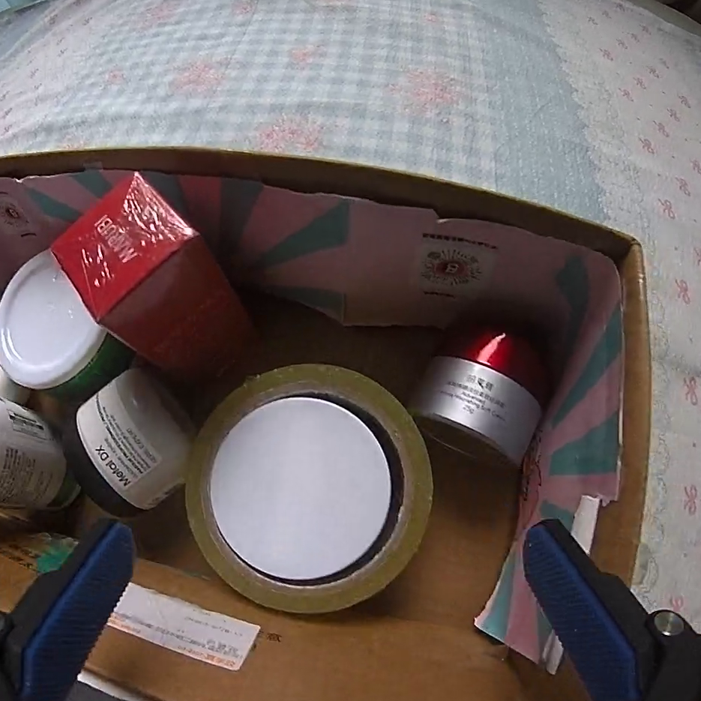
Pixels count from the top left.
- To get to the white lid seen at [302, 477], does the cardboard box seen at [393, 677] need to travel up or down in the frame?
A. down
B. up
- B.
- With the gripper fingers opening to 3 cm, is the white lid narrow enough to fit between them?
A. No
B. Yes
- A.
